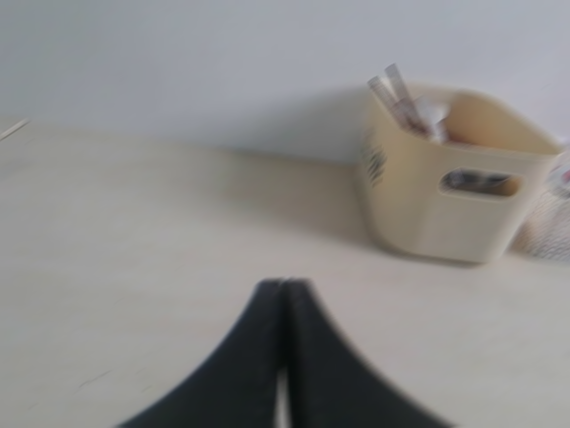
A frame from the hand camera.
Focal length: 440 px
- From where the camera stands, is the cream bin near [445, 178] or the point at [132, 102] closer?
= cream bin near [445, 178]
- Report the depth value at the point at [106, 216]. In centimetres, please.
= 49.1
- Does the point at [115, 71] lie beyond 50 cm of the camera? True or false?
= true
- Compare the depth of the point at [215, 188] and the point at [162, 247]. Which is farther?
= point at [215, 188]
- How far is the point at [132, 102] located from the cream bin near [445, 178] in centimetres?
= 45.5
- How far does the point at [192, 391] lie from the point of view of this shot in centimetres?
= 6.7
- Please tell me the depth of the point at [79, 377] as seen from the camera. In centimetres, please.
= 31.5
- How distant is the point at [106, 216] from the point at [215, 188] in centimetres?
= 14.2
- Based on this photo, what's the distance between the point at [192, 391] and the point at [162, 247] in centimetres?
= 40.5
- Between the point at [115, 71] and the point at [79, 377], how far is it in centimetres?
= 45.0
